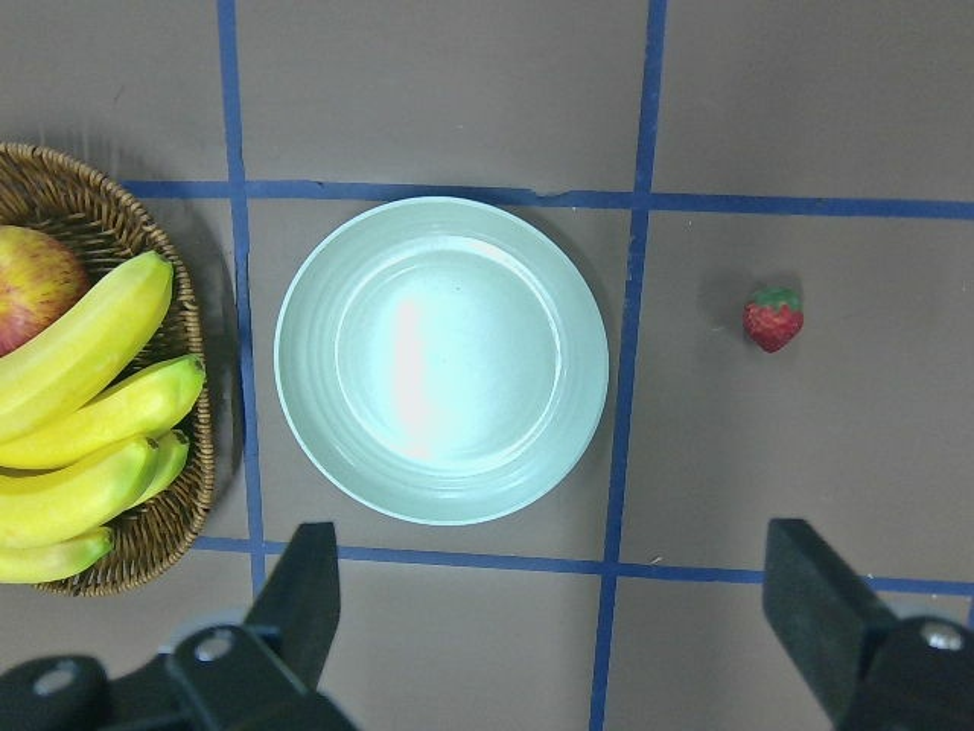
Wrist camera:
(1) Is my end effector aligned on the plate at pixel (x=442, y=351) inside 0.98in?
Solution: no
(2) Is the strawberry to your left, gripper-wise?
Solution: no
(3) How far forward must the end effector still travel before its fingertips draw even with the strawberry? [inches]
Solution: 9.8
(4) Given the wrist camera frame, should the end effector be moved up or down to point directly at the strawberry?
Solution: up
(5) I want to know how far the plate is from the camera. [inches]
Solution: 17.0
